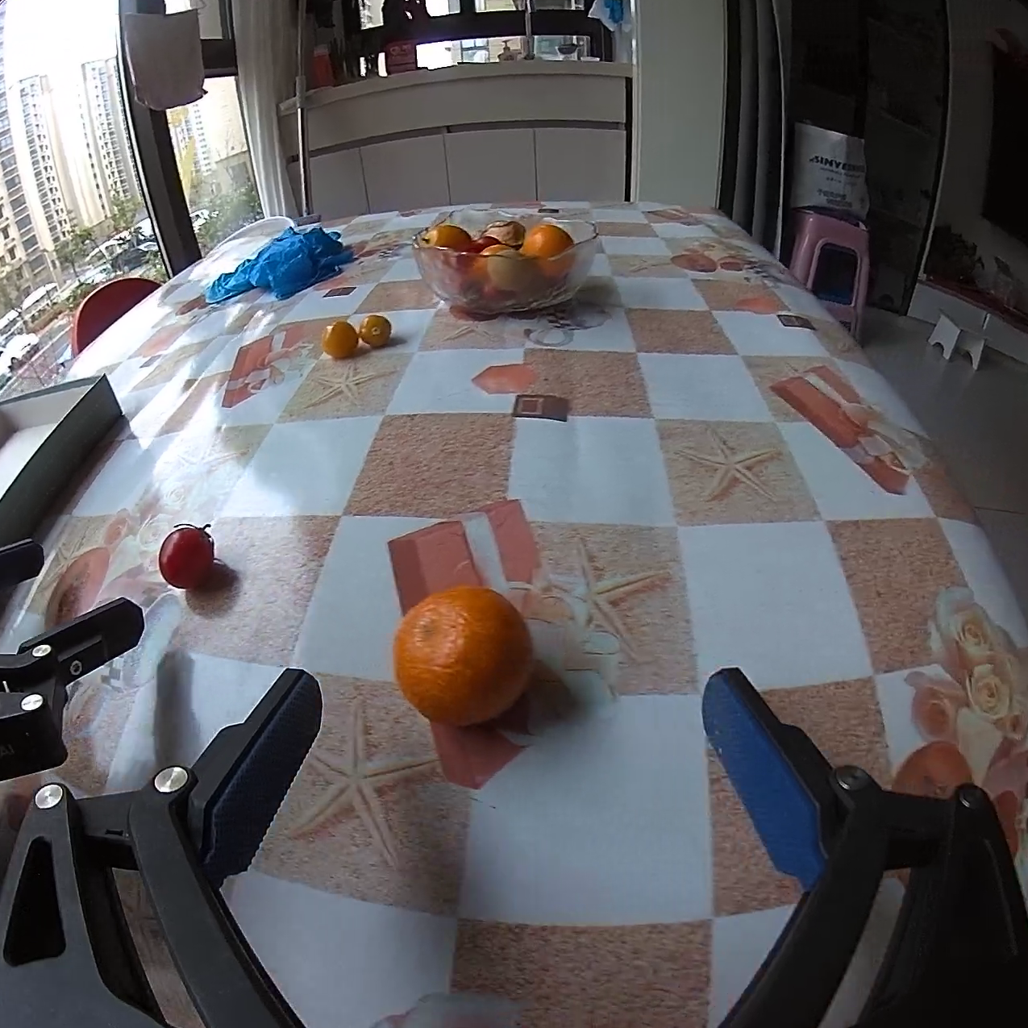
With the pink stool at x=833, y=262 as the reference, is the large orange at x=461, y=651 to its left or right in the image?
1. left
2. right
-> 1
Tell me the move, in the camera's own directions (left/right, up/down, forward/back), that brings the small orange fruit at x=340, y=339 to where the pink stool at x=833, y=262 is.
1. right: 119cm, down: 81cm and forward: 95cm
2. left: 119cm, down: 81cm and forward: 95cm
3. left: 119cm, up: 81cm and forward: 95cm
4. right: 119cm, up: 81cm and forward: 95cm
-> 4
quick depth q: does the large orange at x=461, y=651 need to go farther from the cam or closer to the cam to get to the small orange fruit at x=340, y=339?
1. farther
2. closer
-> 1
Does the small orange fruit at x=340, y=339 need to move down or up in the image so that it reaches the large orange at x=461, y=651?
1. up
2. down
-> 2
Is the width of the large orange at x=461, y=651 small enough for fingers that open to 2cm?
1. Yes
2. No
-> 2
